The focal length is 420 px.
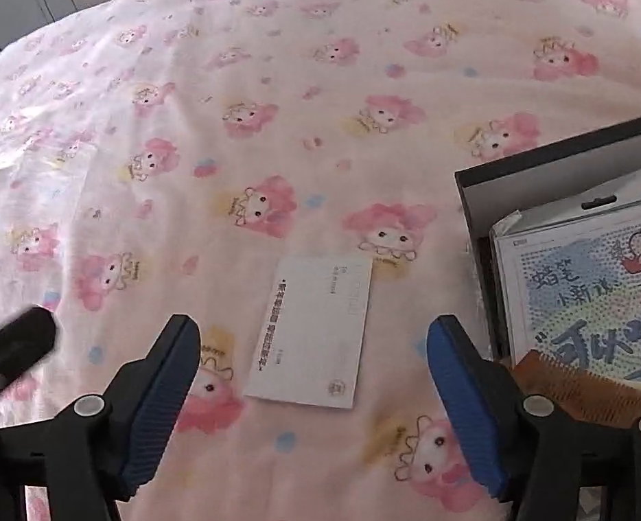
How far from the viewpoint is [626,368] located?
0.20 meters

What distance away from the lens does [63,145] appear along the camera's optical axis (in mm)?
612

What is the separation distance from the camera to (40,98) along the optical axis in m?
0.77

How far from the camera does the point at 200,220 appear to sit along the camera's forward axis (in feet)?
1.51

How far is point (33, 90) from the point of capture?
2.640 feet

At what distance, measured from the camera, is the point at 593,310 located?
0.22 meters

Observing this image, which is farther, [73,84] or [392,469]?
[73,84]

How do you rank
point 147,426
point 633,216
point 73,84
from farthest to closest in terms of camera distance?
point 73,84
point 633,216
point 147,426

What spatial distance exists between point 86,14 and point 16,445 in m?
1.34

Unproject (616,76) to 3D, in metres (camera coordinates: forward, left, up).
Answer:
(0.370, -0.350, 0.202)

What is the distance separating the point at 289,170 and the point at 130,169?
235mm

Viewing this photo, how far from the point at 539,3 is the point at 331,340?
56.5 cm

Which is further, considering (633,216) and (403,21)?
(403,21)

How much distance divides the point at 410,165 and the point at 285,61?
1.099 ft

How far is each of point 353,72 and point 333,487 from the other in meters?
0.53

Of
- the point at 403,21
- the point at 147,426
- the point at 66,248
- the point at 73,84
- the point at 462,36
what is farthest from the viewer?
the point at 73,84

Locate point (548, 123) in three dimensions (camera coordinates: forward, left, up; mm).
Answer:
(382, -242, 138)

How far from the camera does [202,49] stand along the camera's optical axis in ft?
2.36

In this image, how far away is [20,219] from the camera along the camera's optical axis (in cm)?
51.0

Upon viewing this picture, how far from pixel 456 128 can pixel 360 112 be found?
13.3cm

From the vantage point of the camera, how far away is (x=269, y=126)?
0.54m

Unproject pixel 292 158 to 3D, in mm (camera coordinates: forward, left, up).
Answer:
(494, 34, 121)
